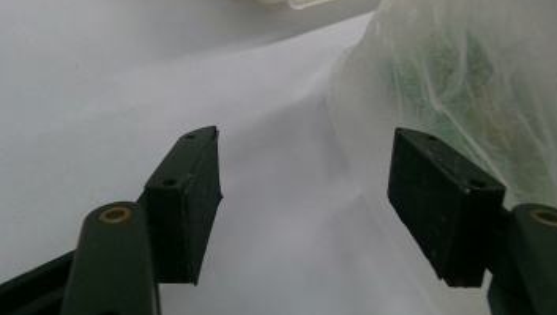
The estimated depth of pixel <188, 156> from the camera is 8.3 cm.
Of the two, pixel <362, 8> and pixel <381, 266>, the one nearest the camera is pixel <381, 266>.
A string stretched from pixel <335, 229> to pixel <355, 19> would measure 14.6 cm.
